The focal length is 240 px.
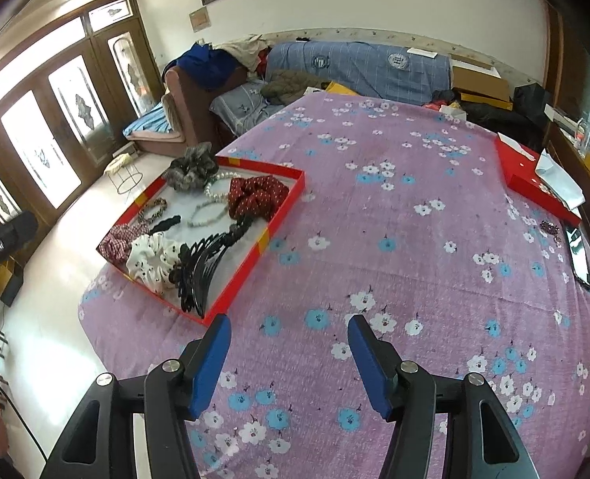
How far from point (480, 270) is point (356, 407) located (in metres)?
0.234

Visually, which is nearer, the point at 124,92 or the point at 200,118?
the point at 200,118

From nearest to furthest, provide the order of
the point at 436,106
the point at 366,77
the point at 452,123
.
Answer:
the point at 452,123 < the point at 436,106 < the point at 366,77

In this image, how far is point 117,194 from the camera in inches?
79.96

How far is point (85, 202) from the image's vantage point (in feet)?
6.967

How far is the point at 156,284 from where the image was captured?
25.7cm

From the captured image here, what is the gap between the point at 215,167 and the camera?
405mm

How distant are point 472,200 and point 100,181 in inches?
142.28

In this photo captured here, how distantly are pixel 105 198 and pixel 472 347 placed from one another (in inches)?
117.88

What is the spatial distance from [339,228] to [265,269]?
0.112m

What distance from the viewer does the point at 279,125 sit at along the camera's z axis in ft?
1.793

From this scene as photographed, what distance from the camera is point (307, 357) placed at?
0.219 m

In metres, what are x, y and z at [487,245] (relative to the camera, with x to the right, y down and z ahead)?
(0.282, 0.004, 0.273)

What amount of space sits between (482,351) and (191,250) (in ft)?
1.181

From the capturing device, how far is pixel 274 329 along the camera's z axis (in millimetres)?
242

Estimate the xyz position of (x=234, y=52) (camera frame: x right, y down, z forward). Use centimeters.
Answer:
(-46.4, -150.1, 144.9)

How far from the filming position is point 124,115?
2469mm

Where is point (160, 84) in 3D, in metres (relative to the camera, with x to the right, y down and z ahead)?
(-2.016, -2.436, 2.721)

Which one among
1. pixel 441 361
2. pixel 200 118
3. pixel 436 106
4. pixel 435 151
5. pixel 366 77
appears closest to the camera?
pixel 441 361

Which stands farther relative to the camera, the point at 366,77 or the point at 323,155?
the point at 366,77

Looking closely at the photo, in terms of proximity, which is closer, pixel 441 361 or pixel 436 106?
pixel 441 361

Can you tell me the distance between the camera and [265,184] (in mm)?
351

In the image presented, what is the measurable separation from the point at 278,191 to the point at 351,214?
109mm
